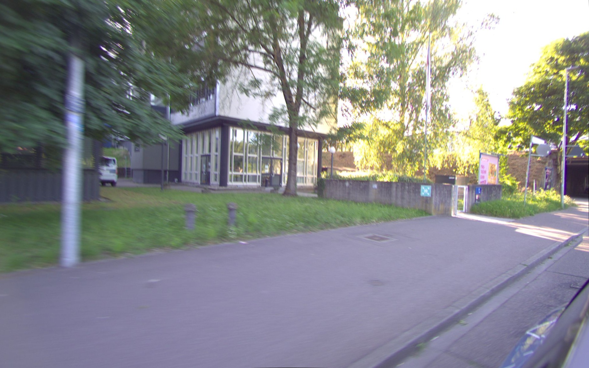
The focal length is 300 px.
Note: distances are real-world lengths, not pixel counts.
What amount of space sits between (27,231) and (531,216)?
1680cm

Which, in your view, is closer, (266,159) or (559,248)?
(559,248)

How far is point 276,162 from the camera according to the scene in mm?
26583

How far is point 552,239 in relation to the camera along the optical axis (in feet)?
25.2

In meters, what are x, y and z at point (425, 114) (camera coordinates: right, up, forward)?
(9.96, 4.71, 22.51)

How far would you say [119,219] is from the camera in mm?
6360

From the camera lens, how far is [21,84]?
13.8 feet

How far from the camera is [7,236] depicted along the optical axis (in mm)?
5001

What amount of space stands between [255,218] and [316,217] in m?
1.95

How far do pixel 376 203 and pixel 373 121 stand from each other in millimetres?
12214

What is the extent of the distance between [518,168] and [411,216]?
3462 centimetres

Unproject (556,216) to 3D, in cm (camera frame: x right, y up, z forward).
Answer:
(1146, -149, 1310)

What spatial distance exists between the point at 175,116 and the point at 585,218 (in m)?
26.9

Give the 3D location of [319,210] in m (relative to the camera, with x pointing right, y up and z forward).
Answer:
(0.86, -0.84, 8.88)

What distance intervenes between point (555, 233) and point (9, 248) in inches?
482

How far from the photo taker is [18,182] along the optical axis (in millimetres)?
9022

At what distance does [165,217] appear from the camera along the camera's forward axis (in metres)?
6.65

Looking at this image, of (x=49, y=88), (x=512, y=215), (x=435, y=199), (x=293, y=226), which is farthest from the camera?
(x=512, y=215)

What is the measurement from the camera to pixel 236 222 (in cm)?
694

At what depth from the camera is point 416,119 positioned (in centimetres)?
2274

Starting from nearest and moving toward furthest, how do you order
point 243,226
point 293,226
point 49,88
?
1. point 49,88
2. point 243,226
3. point 293,226

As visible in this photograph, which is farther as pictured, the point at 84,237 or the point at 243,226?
the point at 243,226

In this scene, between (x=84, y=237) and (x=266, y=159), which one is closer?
(x=84, y=237)
